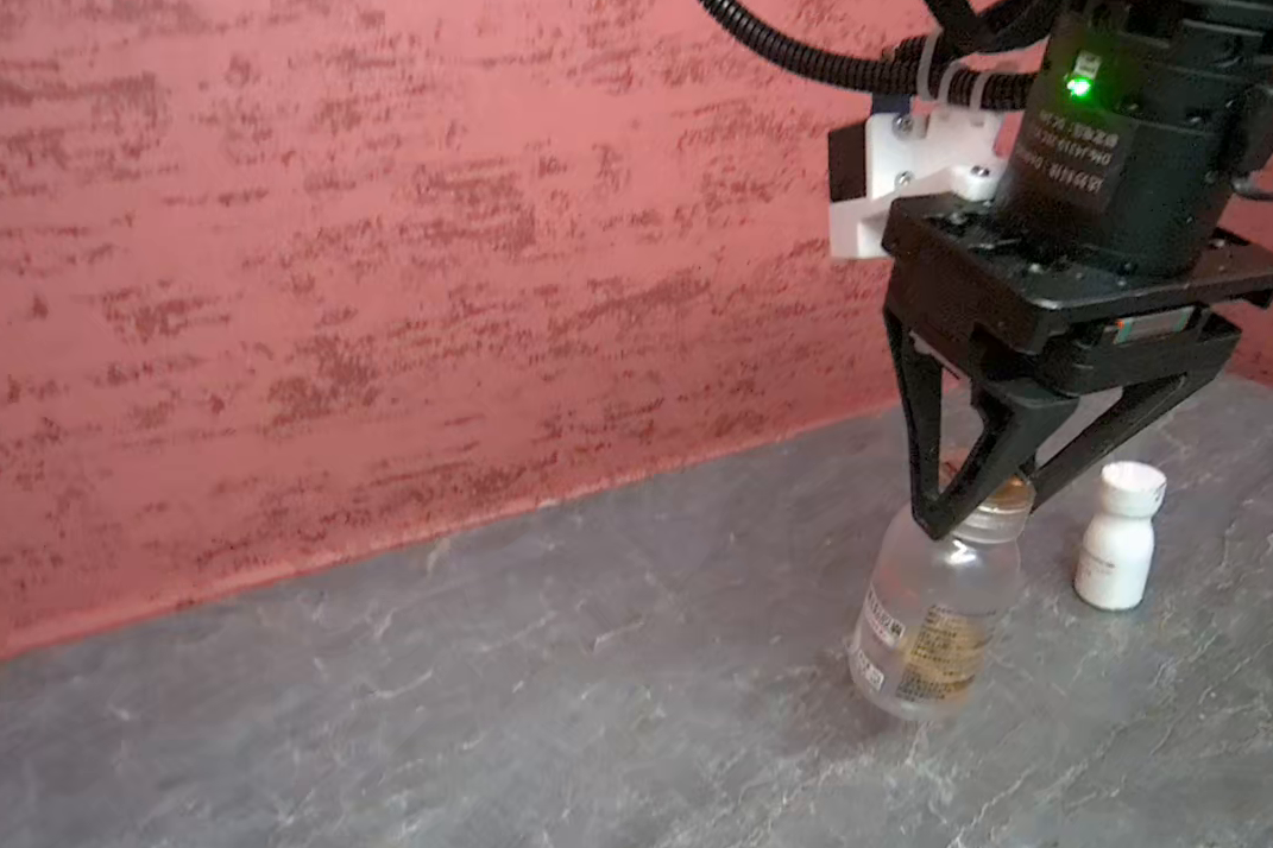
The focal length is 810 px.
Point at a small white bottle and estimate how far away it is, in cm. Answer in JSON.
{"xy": [1115, 548], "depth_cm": 43.8}
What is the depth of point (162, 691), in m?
0.457
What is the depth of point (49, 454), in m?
0.484
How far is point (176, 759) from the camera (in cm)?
41.1
